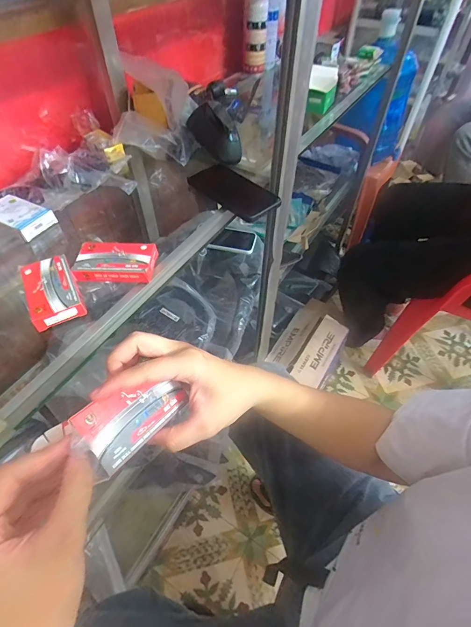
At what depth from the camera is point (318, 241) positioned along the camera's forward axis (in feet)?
4.417

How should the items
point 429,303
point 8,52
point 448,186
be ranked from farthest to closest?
point 448,186, point 429,303, point 8,52

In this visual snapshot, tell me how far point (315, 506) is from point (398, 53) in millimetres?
1337

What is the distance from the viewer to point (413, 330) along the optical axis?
1.047 metres

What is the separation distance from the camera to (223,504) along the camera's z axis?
0.993 m

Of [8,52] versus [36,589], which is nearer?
[36,589]

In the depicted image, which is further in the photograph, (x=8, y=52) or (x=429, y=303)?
(x=429, y=303)

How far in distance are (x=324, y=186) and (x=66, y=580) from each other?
1282 mm

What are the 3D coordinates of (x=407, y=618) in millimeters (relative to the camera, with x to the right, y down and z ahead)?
(136, 241, 260)

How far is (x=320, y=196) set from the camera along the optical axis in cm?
116.9

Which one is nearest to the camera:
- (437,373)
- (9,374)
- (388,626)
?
(388,626)

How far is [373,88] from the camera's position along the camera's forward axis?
1036 millimetres

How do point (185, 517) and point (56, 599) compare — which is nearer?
point (56, 599)

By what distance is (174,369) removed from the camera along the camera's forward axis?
0.279 m

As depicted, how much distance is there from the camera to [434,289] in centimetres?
100.2

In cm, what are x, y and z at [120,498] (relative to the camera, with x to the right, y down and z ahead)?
(-30.9, 50.0, 88.5)

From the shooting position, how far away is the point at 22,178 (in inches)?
22.37

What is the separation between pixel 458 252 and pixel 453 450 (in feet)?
2.312

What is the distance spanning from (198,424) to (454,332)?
137.6 centimetres

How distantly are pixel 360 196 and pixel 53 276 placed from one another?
53.53 inches

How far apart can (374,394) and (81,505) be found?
1.164m

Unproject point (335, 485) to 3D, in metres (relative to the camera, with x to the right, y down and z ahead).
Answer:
(0.165, 0.283, 0.540)

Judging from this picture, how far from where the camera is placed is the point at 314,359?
3.471 ft
